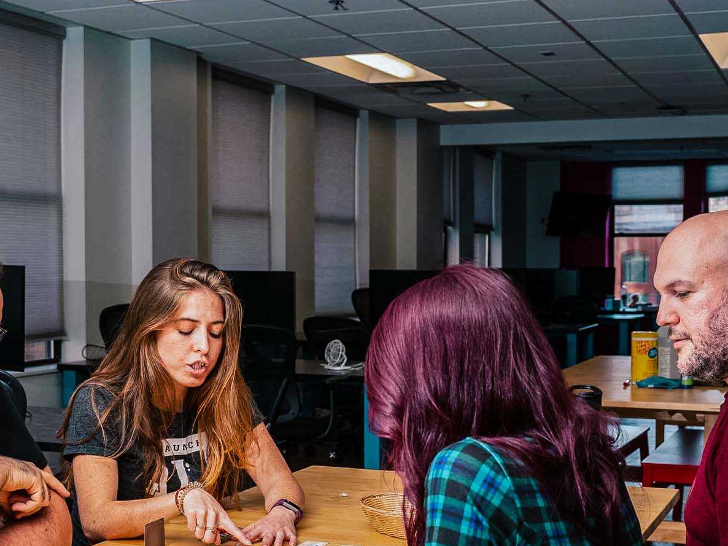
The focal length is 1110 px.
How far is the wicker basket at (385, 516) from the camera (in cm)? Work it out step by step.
Edge pixels: (392, 492), (392, 537)
Real span: about 9.5 cm
Span in the image = 537 - 492 = 45 px
Depth = focal length * real span / span in the image = 1110 * 9.5 / 45 = 234.3 cm
